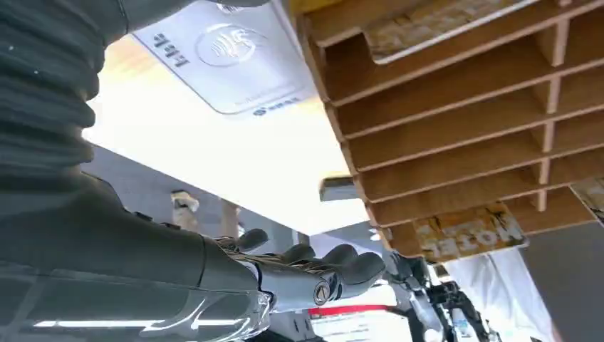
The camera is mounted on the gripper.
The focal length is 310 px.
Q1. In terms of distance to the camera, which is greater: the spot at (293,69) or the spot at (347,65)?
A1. spot at (293,69)

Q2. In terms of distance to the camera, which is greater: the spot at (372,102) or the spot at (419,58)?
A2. spot at (372,102)

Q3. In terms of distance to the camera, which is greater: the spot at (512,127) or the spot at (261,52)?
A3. spot at (261,52)

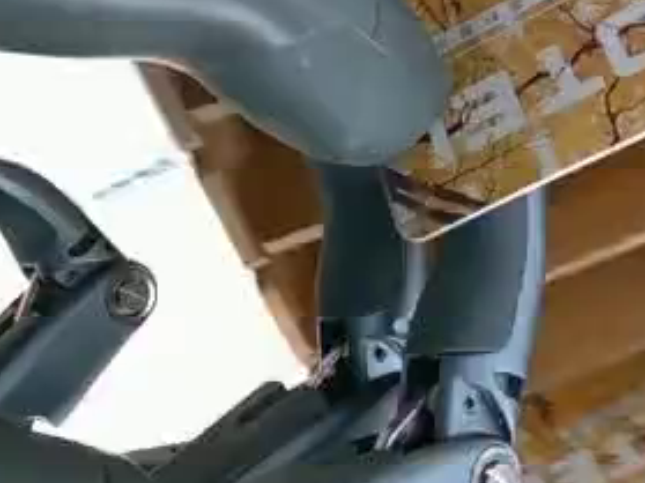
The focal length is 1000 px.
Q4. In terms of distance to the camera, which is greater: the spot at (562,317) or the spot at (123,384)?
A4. spot at (123,384)

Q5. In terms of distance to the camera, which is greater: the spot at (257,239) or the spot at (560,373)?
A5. spot at (560,373)

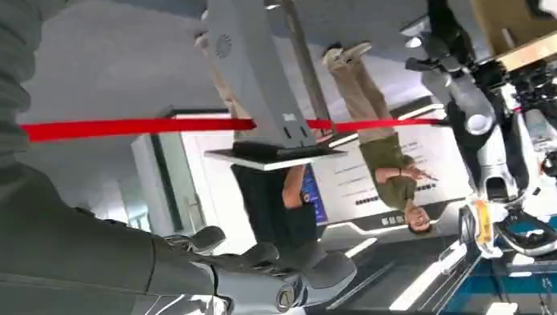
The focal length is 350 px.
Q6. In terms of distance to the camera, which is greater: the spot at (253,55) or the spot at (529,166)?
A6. spot at (529,166)

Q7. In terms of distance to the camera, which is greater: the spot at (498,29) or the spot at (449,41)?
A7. spot at (498,29)

